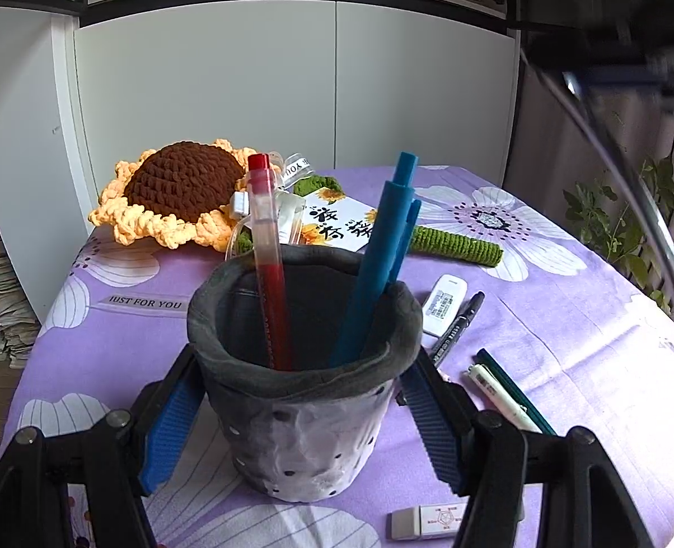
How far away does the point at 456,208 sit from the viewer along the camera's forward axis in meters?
0.417

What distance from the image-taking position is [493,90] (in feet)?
2.425

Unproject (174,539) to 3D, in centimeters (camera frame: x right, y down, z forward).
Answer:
(-6.9, 12.1, 10.7)

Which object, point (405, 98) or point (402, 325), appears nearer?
point (402, 325)

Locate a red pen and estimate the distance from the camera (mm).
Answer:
(270, 277), 112 mm

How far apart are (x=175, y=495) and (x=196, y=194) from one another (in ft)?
0.821

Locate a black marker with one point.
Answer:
(458,327)

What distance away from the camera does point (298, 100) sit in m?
0.617

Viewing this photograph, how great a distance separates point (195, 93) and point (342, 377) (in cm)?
64.2

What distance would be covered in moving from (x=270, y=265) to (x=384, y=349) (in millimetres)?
47

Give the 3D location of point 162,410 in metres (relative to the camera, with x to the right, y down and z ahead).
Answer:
(-0.044, 0.036, 0.075)

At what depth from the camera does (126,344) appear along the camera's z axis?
20.2 cm

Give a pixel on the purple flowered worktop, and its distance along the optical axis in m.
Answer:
[558, 321], 0.243 m

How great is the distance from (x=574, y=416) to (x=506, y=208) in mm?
329

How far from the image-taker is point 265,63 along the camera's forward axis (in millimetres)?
552

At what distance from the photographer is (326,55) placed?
0.580 metres

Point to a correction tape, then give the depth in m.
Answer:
(444, 297), 0.239 m

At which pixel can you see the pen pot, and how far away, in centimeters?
(303, 389), 7.7 centimeters

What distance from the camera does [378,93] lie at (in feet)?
2.169

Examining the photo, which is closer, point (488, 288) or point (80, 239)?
point (488, 288)

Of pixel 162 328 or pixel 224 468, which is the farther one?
pixel 162 328

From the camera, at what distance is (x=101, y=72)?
0.442 metres

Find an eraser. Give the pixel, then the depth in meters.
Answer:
(427, 520), 0.119 meters
